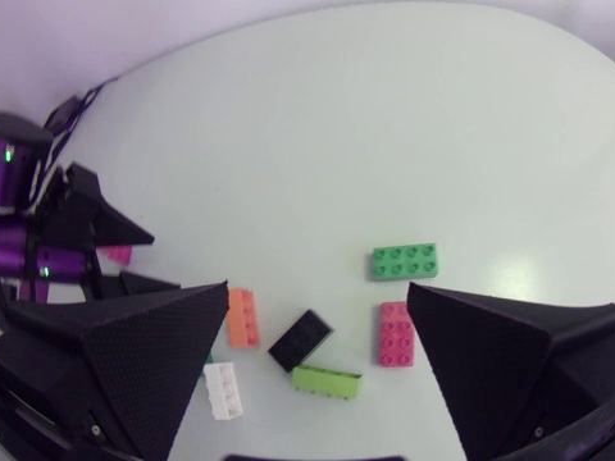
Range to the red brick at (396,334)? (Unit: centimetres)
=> Roughly 24.6 cm.
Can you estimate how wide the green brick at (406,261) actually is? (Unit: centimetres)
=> Roughly 3.2 cm.
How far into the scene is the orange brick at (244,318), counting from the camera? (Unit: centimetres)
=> Roughly 27.8 cm.
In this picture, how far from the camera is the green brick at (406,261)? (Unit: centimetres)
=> Roughly 27.1 cm.
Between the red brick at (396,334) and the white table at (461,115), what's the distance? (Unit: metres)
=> Roughly 0.285 m.
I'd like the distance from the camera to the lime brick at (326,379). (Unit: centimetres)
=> Roughly 23.2 cm.
